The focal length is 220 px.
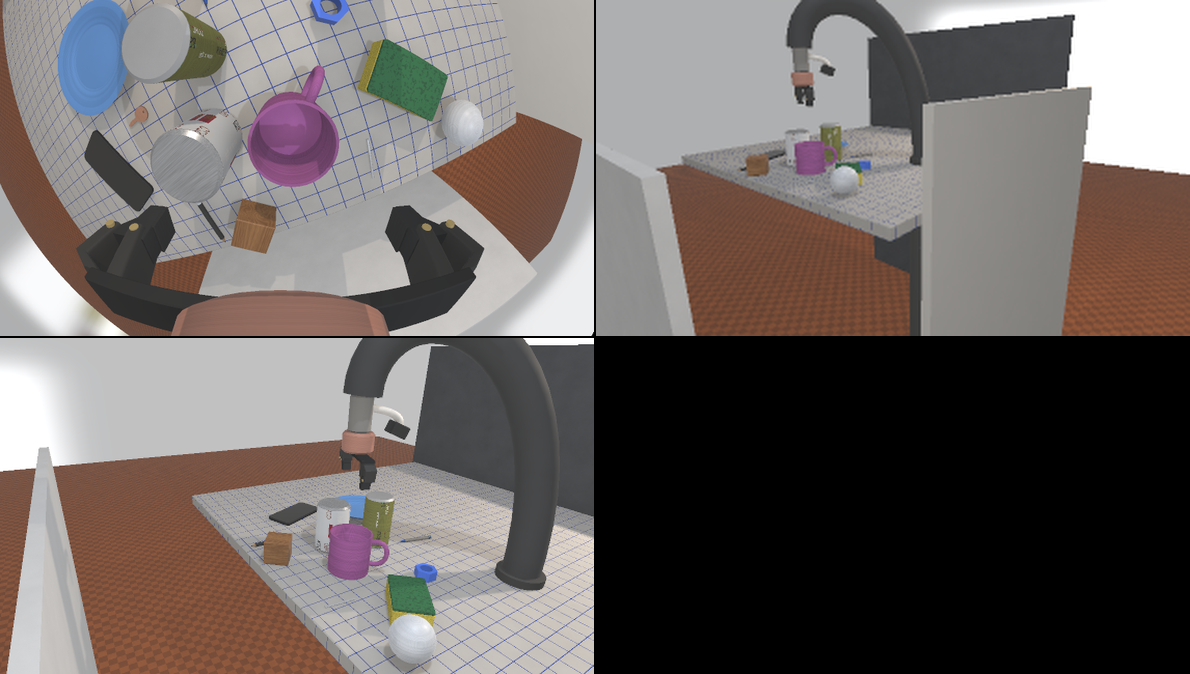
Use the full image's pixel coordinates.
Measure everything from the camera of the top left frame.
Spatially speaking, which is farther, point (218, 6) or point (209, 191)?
point (218, 6)

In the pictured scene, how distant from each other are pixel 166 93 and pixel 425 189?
2.817ft

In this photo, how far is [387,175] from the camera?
1.044ft

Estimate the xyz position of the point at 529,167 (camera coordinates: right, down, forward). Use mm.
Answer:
(2465, 28, 1423)

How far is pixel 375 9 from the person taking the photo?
219 mm

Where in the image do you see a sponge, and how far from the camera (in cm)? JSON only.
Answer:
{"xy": [402, 79], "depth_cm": 22.4}

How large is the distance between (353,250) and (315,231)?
19.6 cm

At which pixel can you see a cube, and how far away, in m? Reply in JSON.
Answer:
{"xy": [254, 226], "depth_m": 0.277}

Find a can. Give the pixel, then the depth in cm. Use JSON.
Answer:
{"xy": [196, 155], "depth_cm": 17.2}

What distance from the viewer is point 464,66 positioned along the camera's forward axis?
0.826 feet

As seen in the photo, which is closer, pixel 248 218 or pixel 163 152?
pixel 163 152

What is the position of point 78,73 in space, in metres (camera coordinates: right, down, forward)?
(-0.349, -0.151, 0.207)

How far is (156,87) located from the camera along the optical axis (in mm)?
242

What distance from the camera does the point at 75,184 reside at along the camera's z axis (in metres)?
0.292

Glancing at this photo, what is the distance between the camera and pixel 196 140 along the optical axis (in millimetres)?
167

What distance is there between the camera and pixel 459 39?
9.20 inches

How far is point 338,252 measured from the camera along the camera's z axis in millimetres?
685

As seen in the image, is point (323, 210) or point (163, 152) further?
point (323, 210)

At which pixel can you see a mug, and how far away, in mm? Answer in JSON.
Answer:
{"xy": [294, 136], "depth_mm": 281}

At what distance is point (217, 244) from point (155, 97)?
26.1cm

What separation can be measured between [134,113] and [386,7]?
37.9cm

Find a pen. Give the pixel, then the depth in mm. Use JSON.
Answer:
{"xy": [210, 220], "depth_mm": 325}
